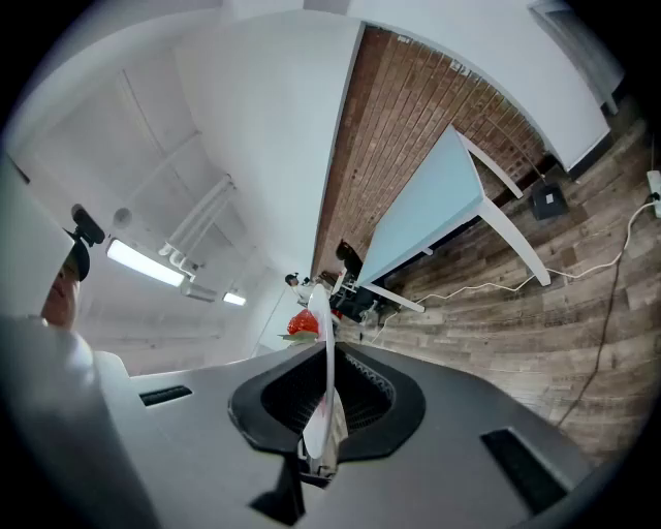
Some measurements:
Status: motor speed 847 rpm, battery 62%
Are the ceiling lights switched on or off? The ceiling lights are switched on.
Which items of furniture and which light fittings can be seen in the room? A white table and ceiling lights
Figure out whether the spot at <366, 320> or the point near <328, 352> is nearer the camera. The point near <328, 352>
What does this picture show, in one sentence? A tilted fisheye view from a gripper shows a room with a brick wall, a wood-look floor, a pale-topped table, cables on the floor and a person in a cap at the left edge.
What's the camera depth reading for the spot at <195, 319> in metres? 2.89 m
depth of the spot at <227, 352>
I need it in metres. 4.09 m
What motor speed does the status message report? 847 rpm
